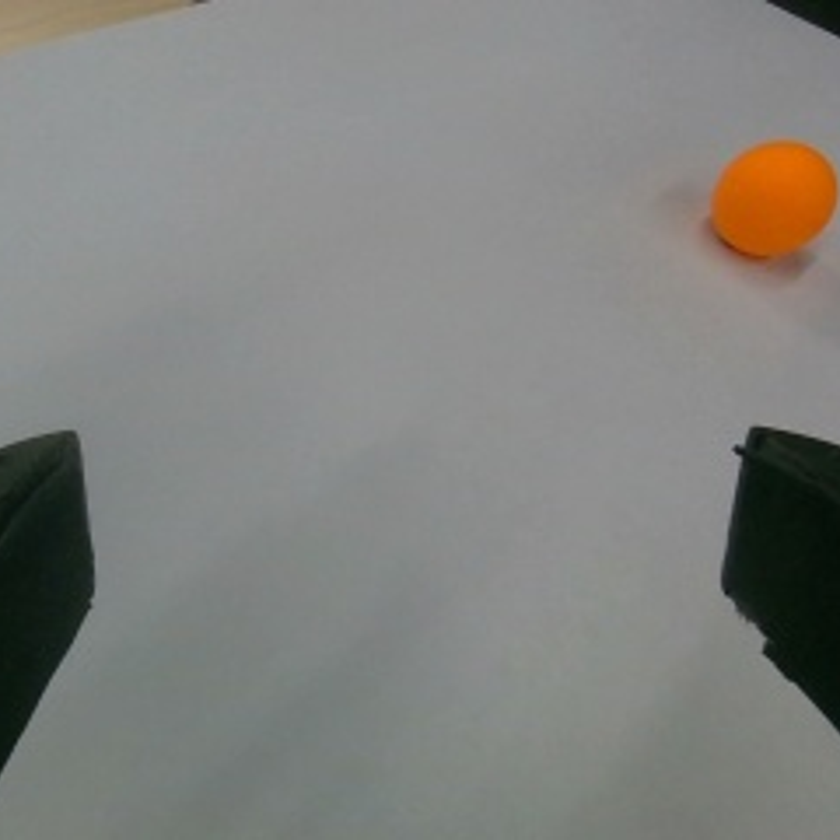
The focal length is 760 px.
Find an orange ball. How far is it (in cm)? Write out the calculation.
Pixel: (778, 183)
Edge pixels: (773, 141), (773, 253)
Size in pixels = 253 - 141 = 112 px
Actual size ≈ 3.9 cm
Distance = focal length · actual size / size in pixels = 760 · 3.9 / 112 = 26.5 cm
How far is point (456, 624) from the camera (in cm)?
18.5
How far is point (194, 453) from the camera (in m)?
0.205
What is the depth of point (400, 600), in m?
0.187
